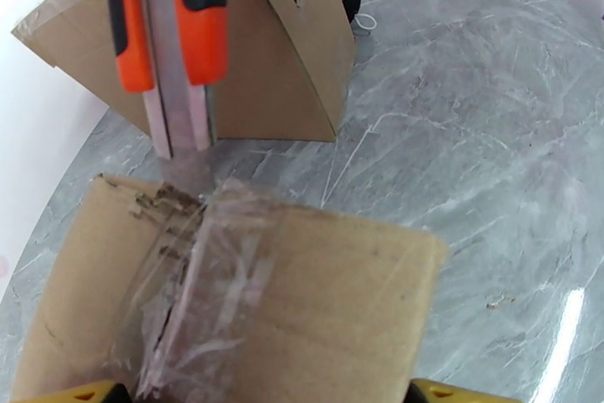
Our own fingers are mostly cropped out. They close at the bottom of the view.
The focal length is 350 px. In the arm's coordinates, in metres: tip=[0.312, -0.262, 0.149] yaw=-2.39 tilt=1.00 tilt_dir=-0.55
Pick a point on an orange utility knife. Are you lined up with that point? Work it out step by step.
Orange utility knife: at (191, 45)
Spot straight below the gripper: (273, 402)
Offset right in the picture ≈ 0.004 m
Offset up in the picture ≈ 0.073 m
Picture right, in the arm's axes = (cos(yaw), sin(yaw)) = (cos(-2.39), sin(-2.39)) = (-0.731, -0.683)
Picture up, in the arm's axes = (-sin(yaw), cos(yaw)) = (0.683, -0.731)
Move = offset right · picture right + offset up · picture up = 0.004 · (-0.731, -0.683) + 0.073 · (0.683, -0.731) = (0.047, -0.056) m
Target = tip + move = (0.312, -0.262) + (0.047, -0.056) = (0.359, -0.318) m
Distance to move = √(0.047² + (-0.056)²) = 0.073 m
Lined up (within 0.02 m)? 0.073 ≥ 0.02, so no
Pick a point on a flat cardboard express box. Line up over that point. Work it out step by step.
Flat cardboard express box: at (314, 319)
Spot straight below the gripper: (273, 402)
Offset right in the picture ≈ 0.016 m
Offset up in the picture ≈ 0.020 m
Picture right, in the arm's axes = (cos(yaw), sin(yaw)) = (cos(-2.39), sin(-2.39)) = (-0.731, -0.683)
Picture up, in the arm's axes = (-sin(yaw), cos(yaw)) = (0.683, -0.731)
Move = offset right · picture right + offset up · picture up = 0.016 · (-0.731, -0.683) + 0.020 · (0.683, -0.731) = (0.002, -0.026) m
Target = tip + move = (0.312, -0.262) + (0.002, -0.026) = (0.314, -0.288) m
Distance to move = √(0.002² + (-0.026)²) = 0.026 m
Already lined up (within 0.02 m)? 0.026 ≥ 0.02, so no
